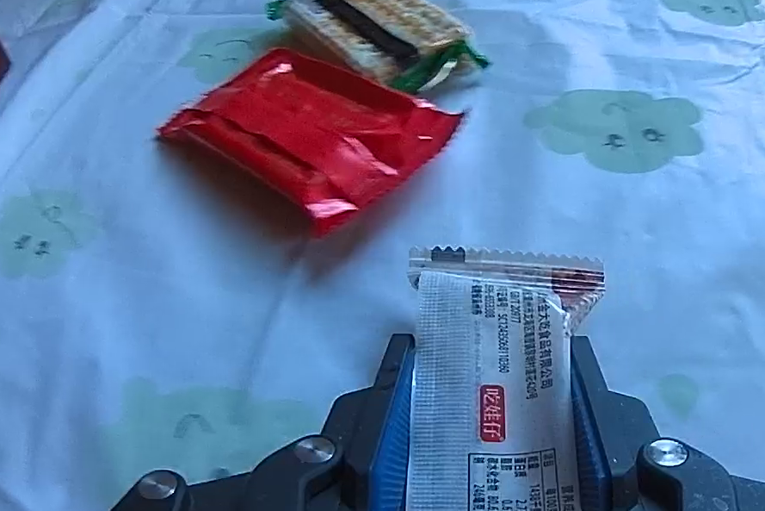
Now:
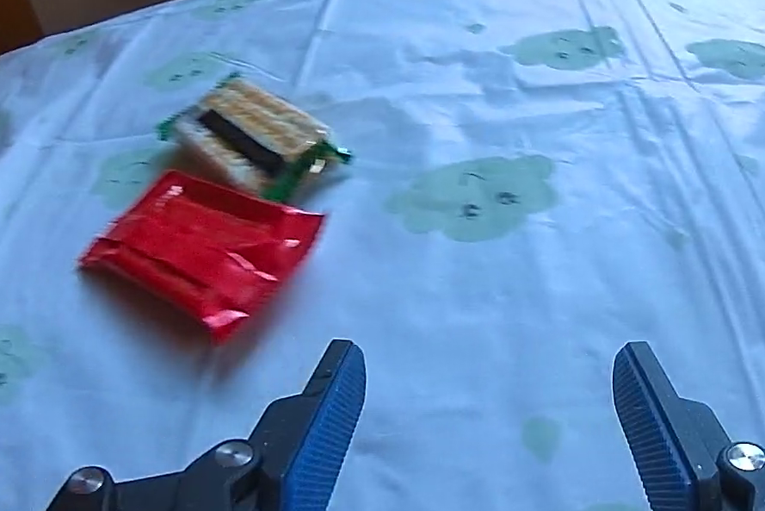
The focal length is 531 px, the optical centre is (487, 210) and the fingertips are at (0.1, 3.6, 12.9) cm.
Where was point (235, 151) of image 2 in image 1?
[359, 36]
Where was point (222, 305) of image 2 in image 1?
[330, 193]
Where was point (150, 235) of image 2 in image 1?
[248, 109]
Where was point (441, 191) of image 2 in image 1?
[583, 115]
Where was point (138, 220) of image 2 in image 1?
[236, 92]
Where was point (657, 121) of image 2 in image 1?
out of view
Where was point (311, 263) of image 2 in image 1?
[440, 163]
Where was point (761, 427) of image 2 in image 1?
out of view
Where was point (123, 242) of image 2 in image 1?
[214, 113]
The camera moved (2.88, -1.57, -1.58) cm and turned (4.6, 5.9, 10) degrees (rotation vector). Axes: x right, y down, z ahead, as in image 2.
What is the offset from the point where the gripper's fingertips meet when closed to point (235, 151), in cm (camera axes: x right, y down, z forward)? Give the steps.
Match in image 1: (359, 36)
Lens distortion: too large to triangulate
Depth by eye ≈ 21.0 cm
Right of the camera ≈ -10.9 cm
Down from the camera ≈ -2.6 cm
Offset = (right, down, depth) - fingertips = (-10.9, -2.6, 21.0) - (0.1, 3.6, 12.9) = (-11.0, -6.2, 8.1) cm
Is that point where the fingertips would close? no
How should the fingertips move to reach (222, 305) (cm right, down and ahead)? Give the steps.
Match in image 1: (330, 193)
Lens distortion: too large to triangulate
Depth by eye ≈ 16.1 cm
Right of the camera ≈ -9.0 cm
Down from the camera ≈ 3.2 cm
Offset = (right, down, depth) - fingertips = (-9.0, 3.2, 16.1) - (0.1, 3.6, 12.9) = (-9.1, -0.4, 3.2) cm
Is that point where the fingertips would close? no
